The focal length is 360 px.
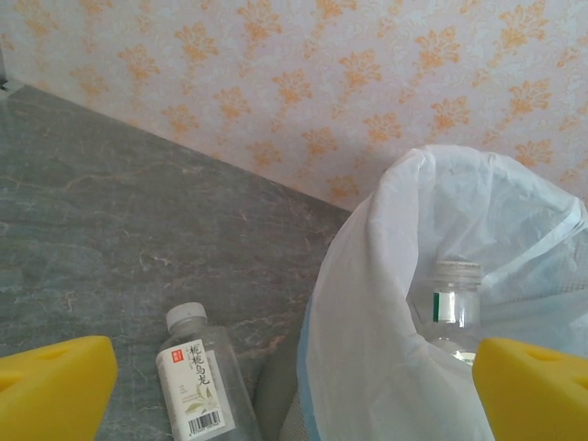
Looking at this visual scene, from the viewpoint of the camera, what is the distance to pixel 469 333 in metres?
0.350

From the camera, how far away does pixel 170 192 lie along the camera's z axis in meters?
0.513

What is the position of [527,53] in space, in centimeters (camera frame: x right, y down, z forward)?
(28.9, -20.3, 43.4)

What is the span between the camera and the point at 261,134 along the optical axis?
0.565 m

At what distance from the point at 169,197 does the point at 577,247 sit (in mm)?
462

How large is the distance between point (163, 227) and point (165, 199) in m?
0.049

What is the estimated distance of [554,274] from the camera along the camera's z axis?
310 millimetres

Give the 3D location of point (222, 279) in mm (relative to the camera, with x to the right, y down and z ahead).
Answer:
(-84, 74, 456)

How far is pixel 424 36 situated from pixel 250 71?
22.7 centimetres

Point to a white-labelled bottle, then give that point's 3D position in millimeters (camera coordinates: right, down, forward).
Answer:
[197, 381], at (-82, 144, 324)

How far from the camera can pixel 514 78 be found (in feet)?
1.494

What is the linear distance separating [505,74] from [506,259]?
264 mm

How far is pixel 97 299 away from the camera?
38.3 centimetres

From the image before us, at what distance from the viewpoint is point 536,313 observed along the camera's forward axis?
0.319m

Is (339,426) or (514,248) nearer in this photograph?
(339,426)

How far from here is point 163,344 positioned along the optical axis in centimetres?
38.0

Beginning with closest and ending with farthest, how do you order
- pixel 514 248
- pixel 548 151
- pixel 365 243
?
pixel 365 243, pixel 514 248, pixel 548 151

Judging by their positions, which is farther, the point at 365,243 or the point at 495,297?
the point at 495,297
